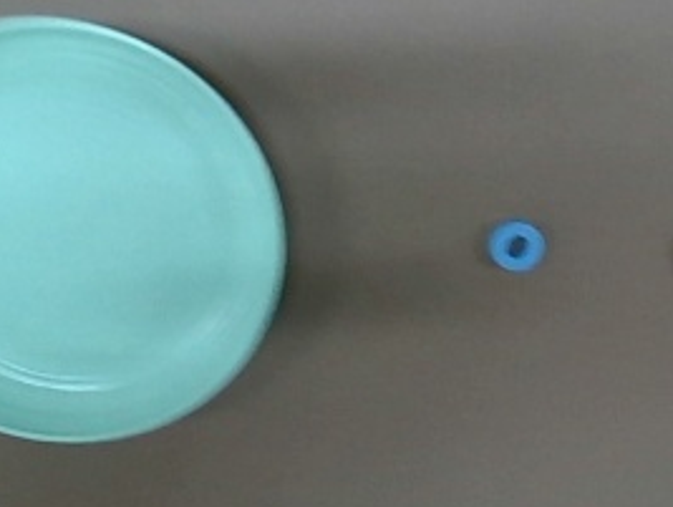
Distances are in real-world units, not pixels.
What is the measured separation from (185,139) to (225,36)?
0.050 metres

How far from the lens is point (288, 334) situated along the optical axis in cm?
48.4

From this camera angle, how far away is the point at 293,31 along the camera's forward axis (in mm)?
438

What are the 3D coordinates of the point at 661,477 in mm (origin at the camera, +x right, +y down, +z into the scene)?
(176, 121, 523)

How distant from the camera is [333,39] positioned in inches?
17.30

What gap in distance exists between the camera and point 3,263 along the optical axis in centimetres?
45.9

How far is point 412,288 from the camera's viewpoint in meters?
0.480

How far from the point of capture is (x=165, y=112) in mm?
438

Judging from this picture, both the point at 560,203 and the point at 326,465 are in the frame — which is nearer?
the point at 560,203

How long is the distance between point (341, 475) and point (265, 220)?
0.498ft

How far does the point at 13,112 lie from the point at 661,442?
1.197 feet

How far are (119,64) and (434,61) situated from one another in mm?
140

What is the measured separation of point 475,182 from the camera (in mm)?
464

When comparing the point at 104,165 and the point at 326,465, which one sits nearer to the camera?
the point at 104,165

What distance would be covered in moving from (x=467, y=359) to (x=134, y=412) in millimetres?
166

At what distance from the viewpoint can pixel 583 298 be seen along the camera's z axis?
0.487 m

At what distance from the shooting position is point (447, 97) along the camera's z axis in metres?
0.450

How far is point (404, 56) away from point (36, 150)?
0.171 metres

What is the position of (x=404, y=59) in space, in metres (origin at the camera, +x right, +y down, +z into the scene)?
(0.031, -0.088, 0.444)

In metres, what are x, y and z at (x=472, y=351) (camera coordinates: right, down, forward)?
(0.069, 0.050, 0.493)
